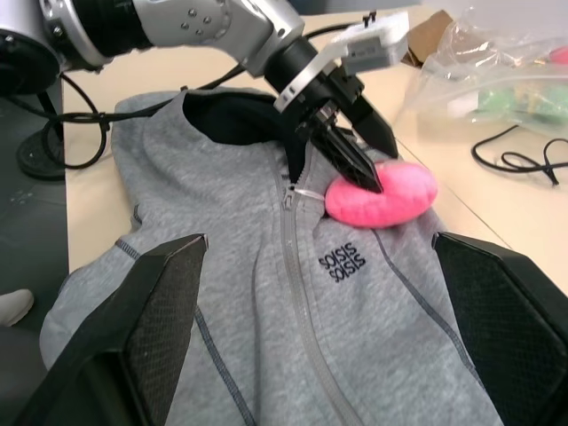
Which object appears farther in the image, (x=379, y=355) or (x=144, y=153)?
(x=144, y=153)

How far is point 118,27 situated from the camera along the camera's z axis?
0.235 m

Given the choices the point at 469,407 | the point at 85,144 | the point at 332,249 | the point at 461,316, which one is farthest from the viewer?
the point at 85,144

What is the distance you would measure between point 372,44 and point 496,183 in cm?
24.4

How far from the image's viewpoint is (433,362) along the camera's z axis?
0.696ft

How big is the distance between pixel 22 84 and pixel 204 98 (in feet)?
0.484

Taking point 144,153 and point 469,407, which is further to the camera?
point 144,153

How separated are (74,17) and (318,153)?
0.679 ft

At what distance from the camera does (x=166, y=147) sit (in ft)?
1.086

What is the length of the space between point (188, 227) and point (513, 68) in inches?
17.77

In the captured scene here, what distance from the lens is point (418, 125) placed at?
0.458 metres

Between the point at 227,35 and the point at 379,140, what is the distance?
5.98 inches

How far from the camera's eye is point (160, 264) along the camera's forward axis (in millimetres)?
71

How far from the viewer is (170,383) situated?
0.073m

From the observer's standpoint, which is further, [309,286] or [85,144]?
[85,144]

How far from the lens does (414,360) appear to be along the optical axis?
21.5cm

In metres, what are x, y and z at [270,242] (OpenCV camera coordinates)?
(-0.008, 0.023, 0.272)

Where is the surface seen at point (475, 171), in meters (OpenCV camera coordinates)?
(0.222, -0.047, 0.398)

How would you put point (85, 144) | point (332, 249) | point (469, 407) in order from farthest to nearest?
point (85, 144) → point (332, 249) → point (469, 407)

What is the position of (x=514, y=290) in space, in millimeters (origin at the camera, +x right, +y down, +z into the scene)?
(45, 15, 67)

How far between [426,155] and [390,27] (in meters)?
0.220

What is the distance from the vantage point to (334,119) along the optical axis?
0.889 ft

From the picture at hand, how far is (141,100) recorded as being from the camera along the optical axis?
383mm
